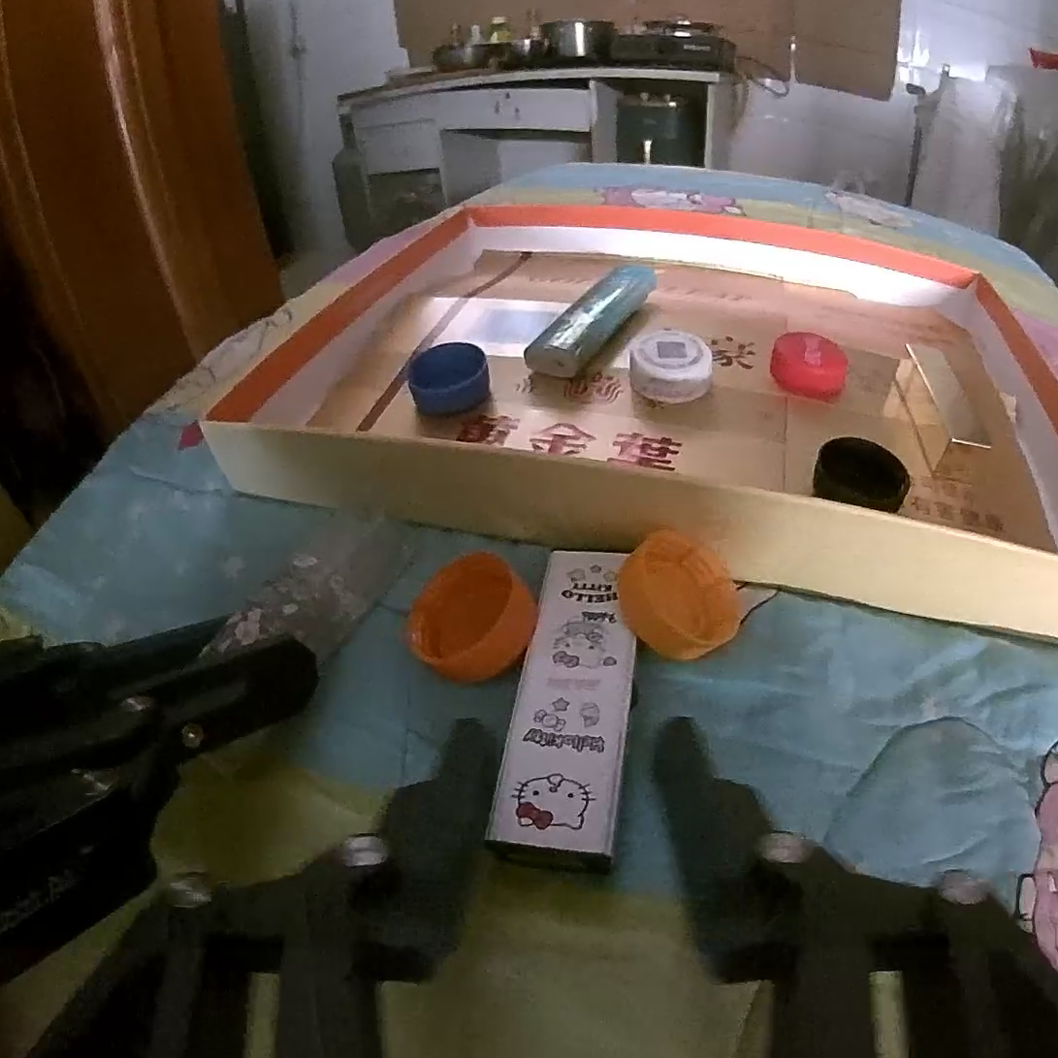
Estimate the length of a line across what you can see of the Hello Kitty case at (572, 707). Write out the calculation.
Physical size ≈ 2.3 cm
Edges: (516, 701), (627, 714)
Apparent size = sqrt((627 - 516)^2 + (714 - 701)^2) = 112 px
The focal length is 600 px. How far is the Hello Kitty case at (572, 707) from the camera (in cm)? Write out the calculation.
Distance from the camera = focal length * physical size / apparent size = 600 * 2.3 / 112 = 12.3 cm
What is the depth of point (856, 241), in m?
0.26
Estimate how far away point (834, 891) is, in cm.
6.6
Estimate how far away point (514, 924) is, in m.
0.10
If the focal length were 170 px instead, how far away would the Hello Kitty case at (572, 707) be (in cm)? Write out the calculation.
Distance from the camera = focal length * physical size / apparent size = 170 * 2.3 / 112 = 3.5 cm
